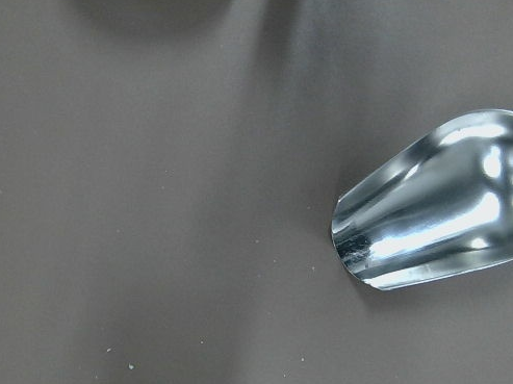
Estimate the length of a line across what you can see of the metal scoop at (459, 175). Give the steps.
Actual size: about 9.7 cm
Edges: (446, 123), (482, 267)
Size in the image = sqrt((482 - 446)^2 + (267 - 123)^2) = 148 px
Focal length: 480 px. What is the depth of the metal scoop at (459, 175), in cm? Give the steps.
Distance from the camera = focal length * actual size / size in the image = 480 * 9.7 / 148 = 31.5 cm
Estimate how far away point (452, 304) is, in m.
0.33
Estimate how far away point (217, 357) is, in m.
0.33
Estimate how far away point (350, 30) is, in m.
0.35
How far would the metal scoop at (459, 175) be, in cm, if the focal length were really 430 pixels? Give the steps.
Distance from the camera = focal length * actual size / size in the image = 430 * 9.7 / 148 = 28.2 cm
